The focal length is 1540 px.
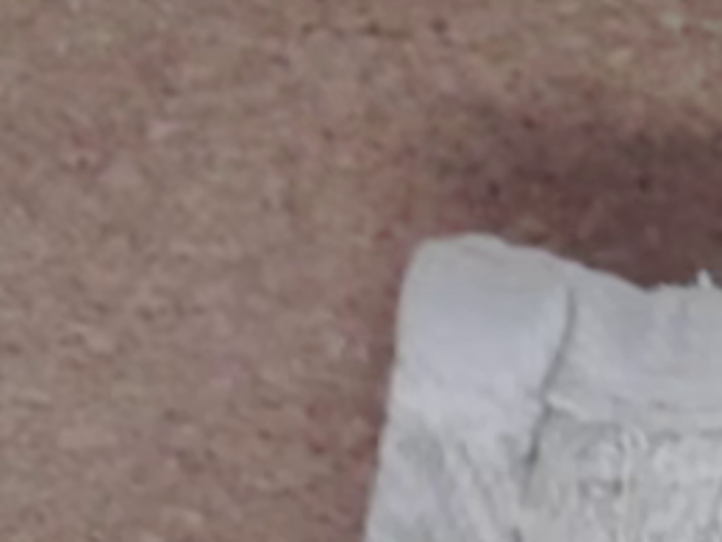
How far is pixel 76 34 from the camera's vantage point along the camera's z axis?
0.12 meters

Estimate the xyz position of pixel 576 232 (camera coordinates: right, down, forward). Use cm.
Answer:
(1.7, -0.3, 12.1)

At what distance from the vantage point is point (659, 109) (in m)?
0.12

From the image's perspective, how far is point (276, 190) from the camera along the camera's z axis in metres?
0.12

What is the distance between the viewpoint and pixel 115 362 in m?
0.12

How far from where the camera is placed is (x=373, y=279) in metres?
0.12

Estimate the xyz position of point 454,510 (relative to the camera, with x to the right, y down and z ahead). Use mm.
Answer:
(8, 19, 123)

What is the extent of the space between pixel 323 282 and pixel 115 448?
2.2 cm

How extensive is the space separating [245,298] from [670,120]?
37 mm

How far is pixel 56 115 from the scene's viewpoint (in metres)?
0.12

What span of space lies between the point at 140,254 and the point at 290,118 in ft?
0.05

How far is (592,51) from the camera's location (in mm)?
119

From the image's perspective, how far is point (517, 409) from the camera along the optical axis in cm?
12.1

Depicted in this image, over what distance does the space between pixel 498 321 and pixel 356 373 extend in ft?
0.04

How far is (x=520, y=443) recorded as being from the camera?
0.399 feet

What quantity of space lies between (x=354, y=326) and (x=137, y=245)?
19 mm

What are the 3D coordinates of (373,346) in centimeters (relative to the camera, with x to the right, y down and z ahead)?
(0.1, 0.6, 12.3)
